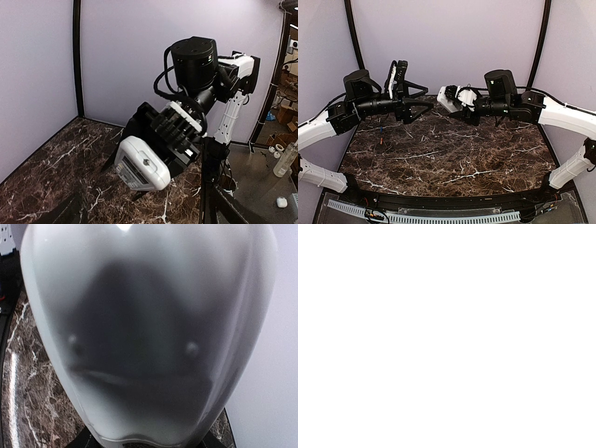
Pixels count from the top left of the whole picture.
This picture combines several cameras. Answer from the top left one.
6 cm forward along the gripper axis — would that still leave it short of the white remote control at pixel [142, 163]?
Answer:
no
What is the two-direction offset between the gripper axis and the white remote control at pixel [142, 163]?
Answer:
0.5 cm left, then 0.7 cm up
